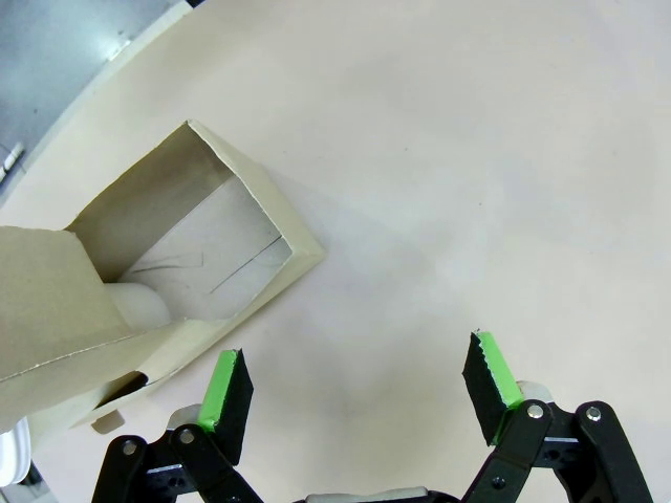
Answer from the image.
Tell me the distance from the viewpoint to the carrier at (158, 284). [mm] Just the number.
258
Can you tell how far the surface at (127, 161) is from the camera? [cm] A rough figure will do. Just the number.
27
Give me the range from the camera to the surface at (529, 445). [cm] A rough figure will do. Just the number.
7
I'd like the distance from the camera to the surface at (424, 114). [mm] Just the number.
238
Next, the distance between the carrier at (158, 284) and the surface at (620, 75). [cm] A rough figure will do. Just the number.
39
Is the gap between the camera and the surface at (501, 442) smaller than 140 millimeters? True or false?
True.
